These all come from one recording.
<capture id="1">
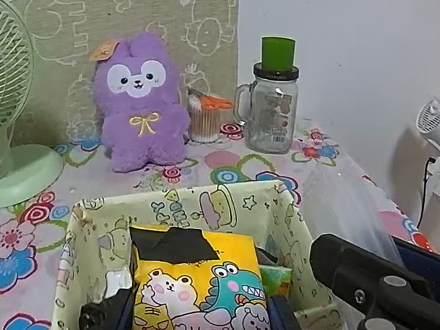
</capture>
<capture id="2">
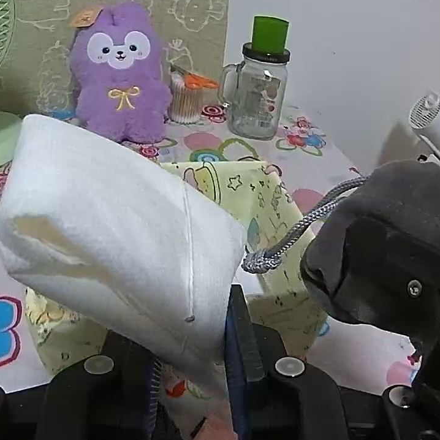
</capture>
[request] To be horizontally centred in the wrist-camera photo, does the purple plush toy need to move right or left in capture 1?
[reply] right
